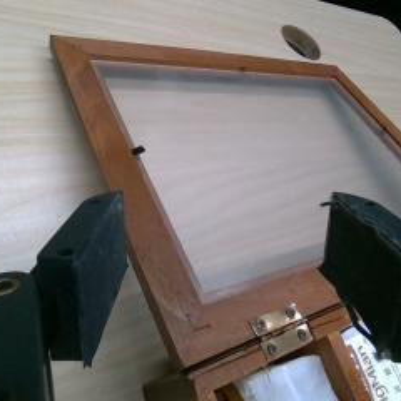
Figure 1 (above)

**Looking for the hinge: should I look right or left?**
Right.

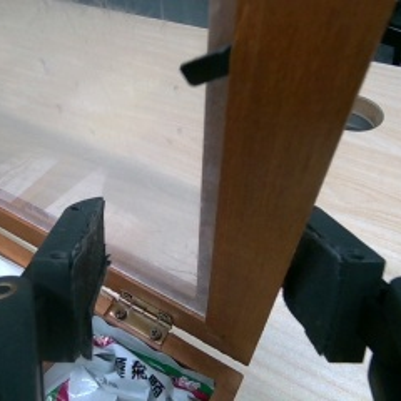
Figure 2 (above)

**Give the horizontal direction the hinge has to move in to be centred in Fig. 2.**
Right.

